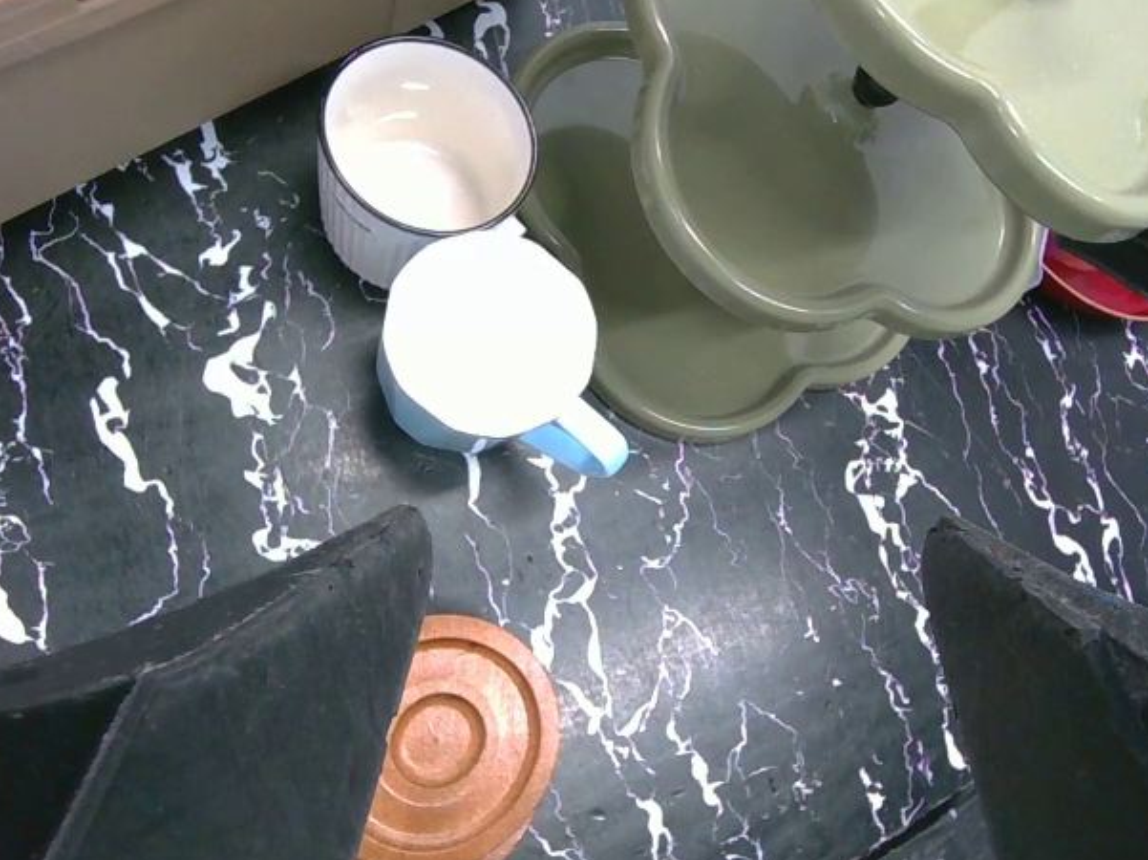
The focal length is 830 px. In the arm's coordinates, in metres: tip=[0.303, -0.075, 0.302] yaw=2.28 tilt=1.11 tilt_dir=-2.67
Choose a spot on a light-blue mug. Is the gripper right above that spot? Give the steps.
Light-blue mug: pixel (489, 331)
Where the gripper would land: (433, 550)
Gap right in the image ≈ 0.000 m
Gap up in the image ≈ 0.082 m
Image right, in the arm's axes = (cos(yaw), sin(yaw)) = (cos(2.28), sin(2.28)) = (-0.651, 0.759)
Image up, in the arm's axes = (-sin(yaw), cos(yaw)) = (-0.759, -0.651)
Move = gap right · image right + gap up · image up = 0.000 · (-0.651, 0.759) + 0.082 · (-0.759, -0.651) = (-0.062, -0.053) m
Target = tip + move = (0.303, -0.075) + (-0.062, -0.053) = (0.241, -0.128) m
Distance to move = √((-0.062)² + (-0.053)²) = 0.082 m
Lined up (within 0.02 m)? 0.082 ≥ 0.02, so no
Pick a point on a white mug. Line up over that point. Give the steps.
White mug: pixel (428, 136)
Where the gripper would land: (433, 550)
Gap right in the image ≈ -0.024 m
Gap up in the image ≈ 0.173 m
Image right, in the arm's axes = (cos(yaw), sin(yaw)) = (cos(2.28), sin(2.28)) = (-0.651, 0.759)
Image up, in the arm's axes = (-sin(yaw), cos(yaw)) = (-0.759, -0.651)
Move = gap right · image right + gap up · image up = -0.024 · (-0.651, 0.759) + 0.173 · (-0.759, -0.651) = (-0.116, -0.131) m
Target = tip + move = (0.303, -0.075) + (-0.116, -0.131) = (0.187, -0.206) m
Distance to move = √((-0.116)² + (-0.131)²) = 0.175 m
Lined up before moving (within 0.02 m)? 0.175 ≥ 0.02, so no
